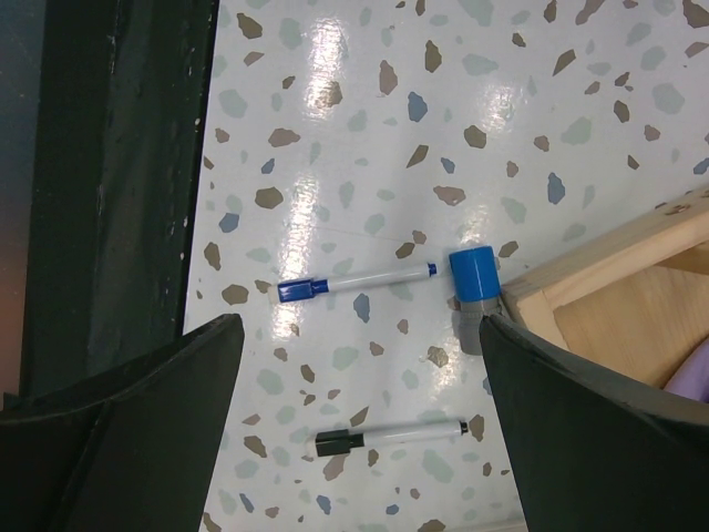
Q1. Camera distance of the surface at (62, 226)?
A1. around 11.8 inches

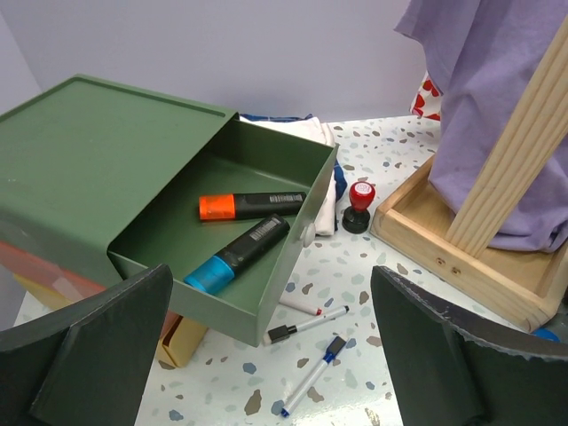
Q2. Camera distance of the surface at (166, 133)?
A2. around 12.3 inches

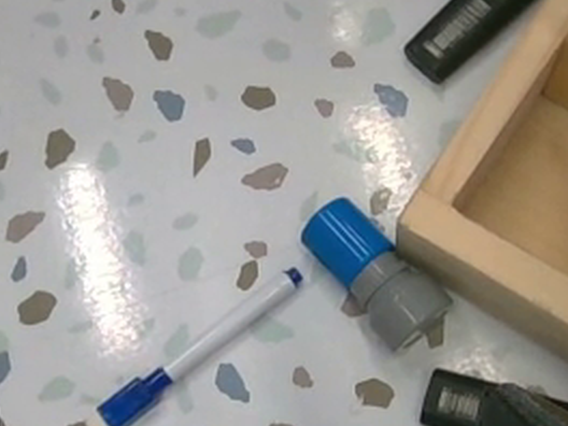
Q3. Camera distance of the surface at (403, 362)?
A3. around 14.0 inches

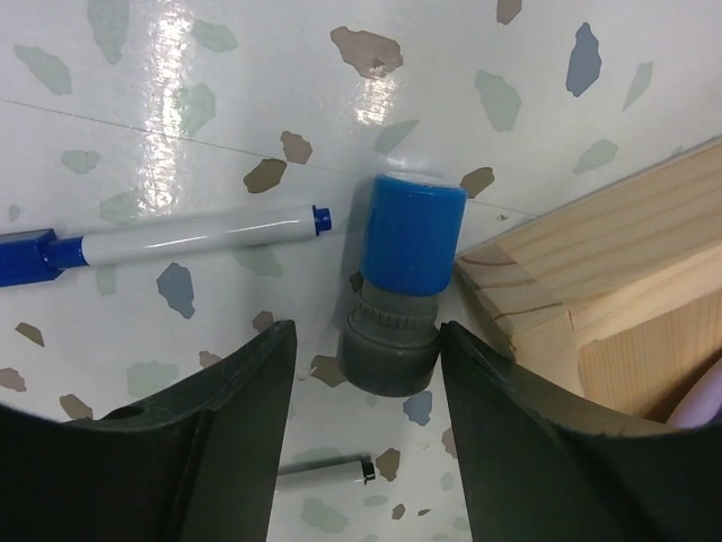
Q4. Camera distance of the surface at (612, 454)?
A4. around 1.8 inches

